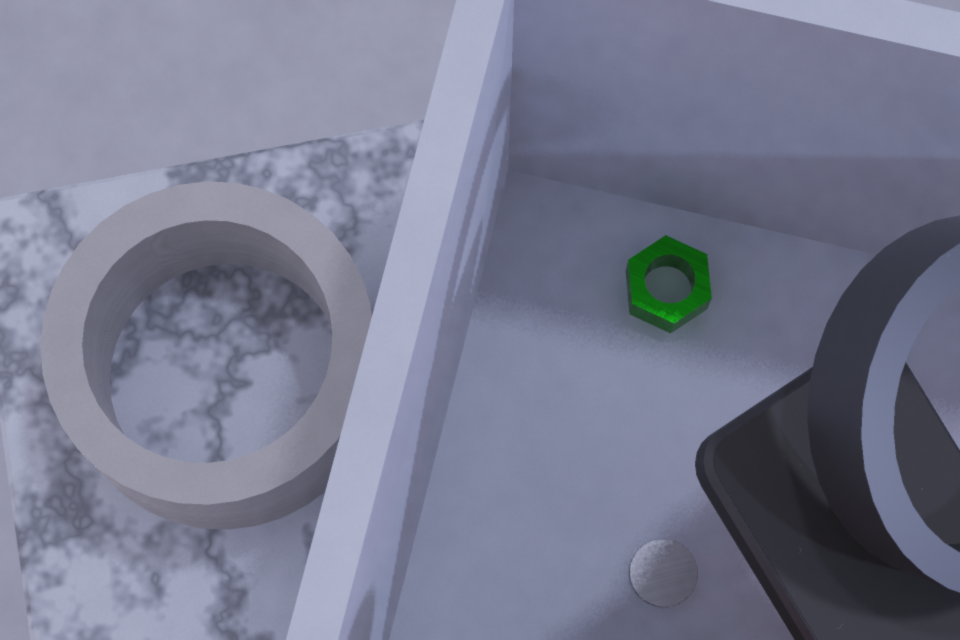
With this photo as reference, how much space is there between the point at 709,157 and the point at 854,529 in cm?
15.8

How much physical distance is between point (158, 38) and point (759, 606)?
40.66 inches

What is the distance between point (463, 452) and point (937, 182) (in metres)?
0.172

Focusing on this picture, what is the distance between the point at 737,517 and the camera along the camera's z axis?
514 millimetres

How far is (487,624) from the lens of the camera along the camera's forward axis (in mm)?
649

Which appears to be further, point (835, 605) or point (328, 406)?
point (328, 406)

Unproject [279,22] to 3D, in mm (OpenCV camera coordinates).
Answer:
(-154, -228, 1581)

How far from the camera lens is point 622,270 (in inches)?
26.70

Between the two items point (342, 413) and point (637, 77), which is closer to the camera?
point (637, 77)

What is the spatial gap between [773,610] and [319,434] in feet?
0.508

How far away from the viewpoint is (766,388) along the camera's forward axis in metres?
0.668

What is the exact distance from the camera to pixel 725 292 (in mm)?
676

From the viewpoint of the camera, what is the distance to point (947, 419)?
66.5 centimetres

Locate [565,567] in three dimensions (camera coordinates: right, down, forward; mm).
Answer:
(27, 78, 653)

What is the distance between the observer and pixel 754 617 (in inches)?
25.56

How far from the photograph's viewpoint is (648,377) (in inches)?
26.34
